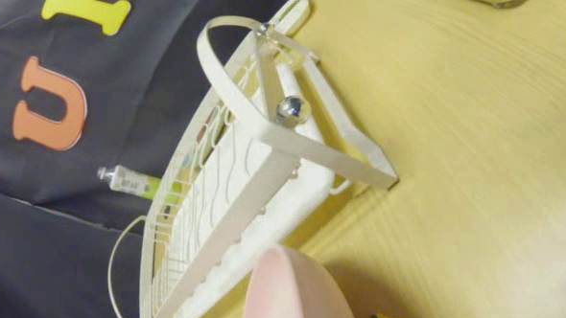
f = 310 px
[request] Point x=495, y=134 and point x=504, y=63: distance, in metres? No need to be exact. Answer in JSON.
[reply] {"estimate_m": 0.05}
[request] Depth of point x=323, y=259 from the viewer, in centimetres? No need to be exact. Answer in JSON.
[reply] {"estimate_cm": 20}
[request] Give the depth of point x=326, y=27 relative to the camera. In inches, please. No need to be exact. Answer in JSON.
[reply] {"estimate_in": 14}
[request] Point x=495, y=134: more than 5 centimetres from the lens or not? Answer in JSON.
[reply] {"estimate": true}
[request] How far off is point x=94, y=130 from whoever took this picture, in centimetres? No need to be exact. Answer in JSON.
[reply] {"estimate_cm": 82}
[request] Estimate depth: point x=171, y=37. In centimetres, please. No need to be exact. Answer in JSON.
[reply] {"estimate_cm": 70}
